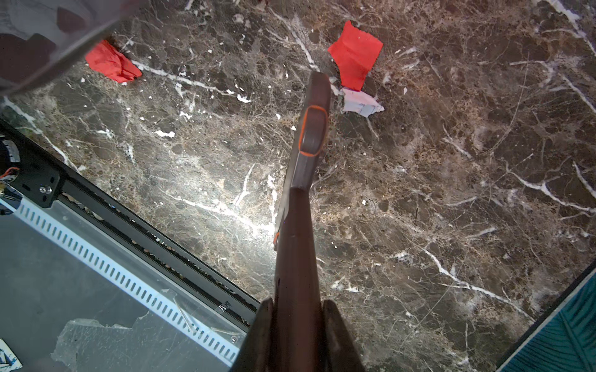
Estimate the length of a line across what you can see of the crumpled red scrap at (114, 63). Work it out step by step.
Real size ≈ 4.0 cm
Edges: (104, 75), (123, 54)
Apparent size = sqrt((123 - 104)^2 + (75 - 54)^2) = 28 px
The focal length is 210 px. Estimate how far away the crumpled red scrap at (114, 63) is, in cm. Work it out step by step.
Depth = focal length * real size / apparent size = 210 * 4.0 / 28 = 30.0 cm
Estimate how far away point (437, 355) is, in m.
0.341
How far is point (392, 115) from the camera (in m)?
0.300
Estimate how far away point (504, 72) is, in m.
0.280
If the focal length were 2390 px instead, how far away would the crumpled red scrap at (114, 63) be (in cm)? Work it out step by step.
Depth = focal length * real size / apparent size = 2390 * 4.0 / 28 = 341.4 cm
